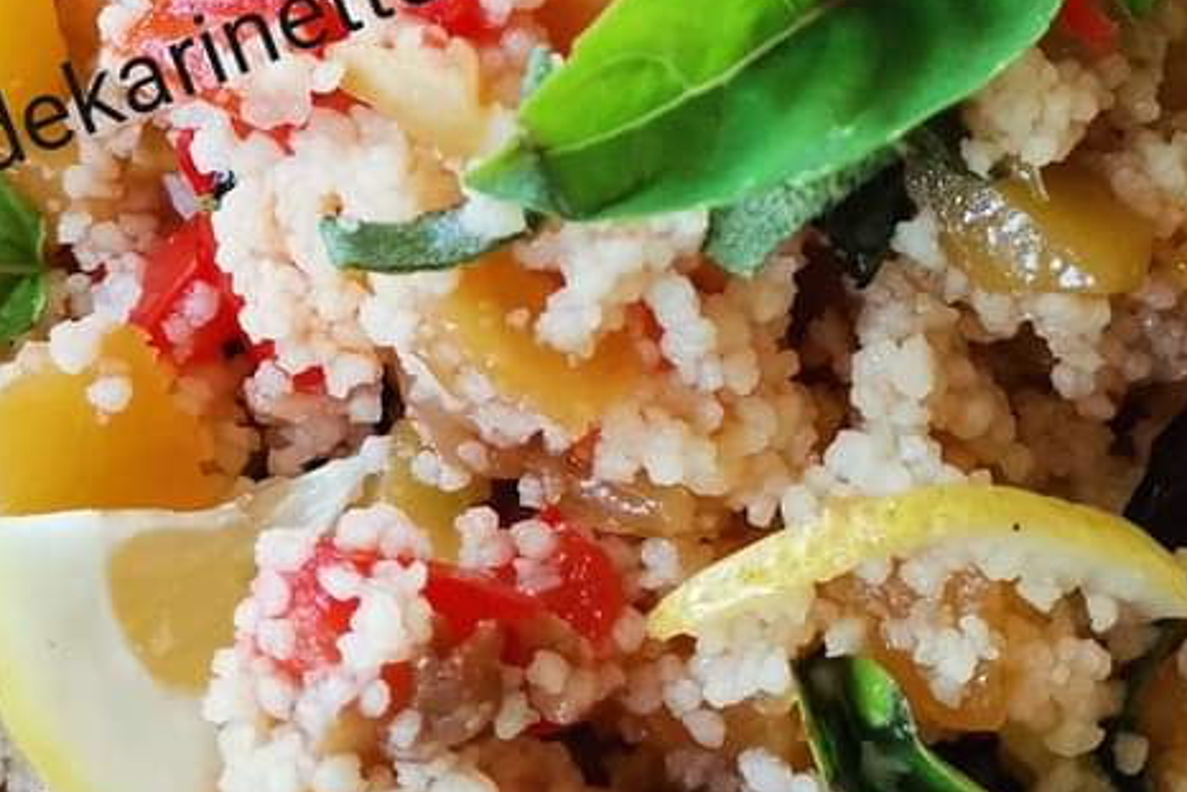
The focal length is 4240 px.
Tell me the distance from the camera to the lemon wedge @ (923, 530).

around 37.7 centimeters

